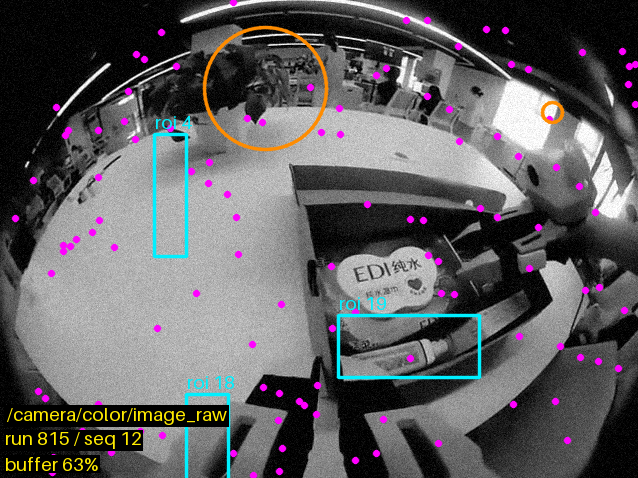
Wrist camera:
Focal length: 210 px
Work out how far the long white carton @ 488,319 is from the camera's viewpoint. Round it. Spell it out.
fifteen centimetres
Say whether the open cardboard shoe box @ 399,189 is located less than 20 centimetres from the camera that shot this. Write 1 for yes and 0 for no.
0
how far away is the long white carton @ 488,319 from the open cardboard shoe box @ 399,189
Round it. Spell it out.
twenty-seven centimetres
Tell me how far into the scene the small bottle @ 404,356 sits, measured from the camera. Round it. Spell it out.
sixteen centimetres
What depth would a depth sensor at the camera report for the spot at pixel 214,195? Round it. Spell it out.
thirty-two centimetres
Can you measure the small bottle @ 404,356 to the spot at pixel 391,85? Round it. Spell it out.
two hundred seventy-three centimetres
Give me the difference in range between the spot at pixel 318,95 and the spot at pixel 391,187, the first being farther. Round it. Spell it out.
one hundred seventy centimetres
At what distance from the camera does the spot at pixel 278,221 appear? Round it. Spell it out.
twenty-nine centimetres
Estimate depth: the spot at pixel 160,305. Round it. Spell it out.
nineteen centimetres
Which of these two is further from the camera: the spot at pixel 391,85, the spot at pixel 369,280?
the spot at pixel 391,85
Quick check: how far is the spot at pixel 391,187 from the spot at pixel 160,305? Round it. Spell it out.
thirty-nine centimetres
